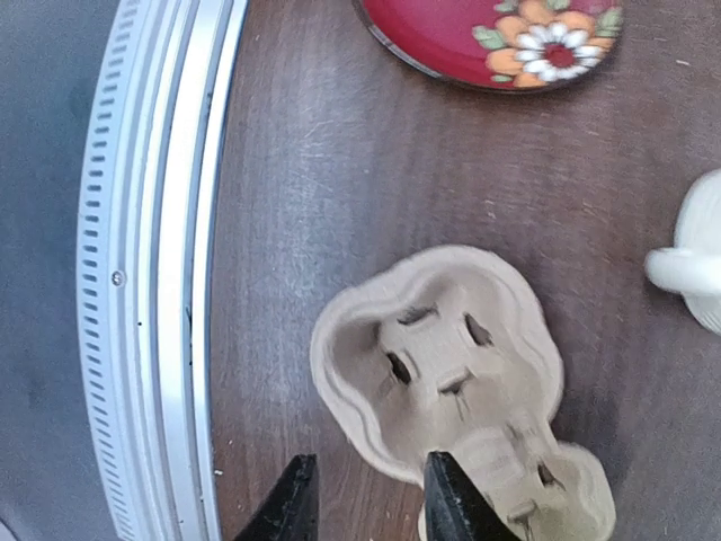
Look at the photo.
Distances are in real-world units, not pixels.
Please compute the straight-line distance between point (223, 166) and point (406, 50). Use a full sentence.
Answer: Measured point to point, point (223, 166) and point (406, 50) are 0.125 m apart.
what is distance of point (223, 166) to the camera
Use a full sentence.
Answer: The estimated depth of point (223, 166) from the camera is 0.215 m.
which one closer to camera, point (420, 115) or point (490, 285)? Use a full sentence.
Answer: Checking point (420, 115) against point (490, 285), the one with less depth is point (490, 285).
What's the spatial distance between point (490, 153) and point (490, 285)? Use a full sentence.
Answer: Point (490, 285) lies at a distance from point (490, 153) of about 0.075 m.
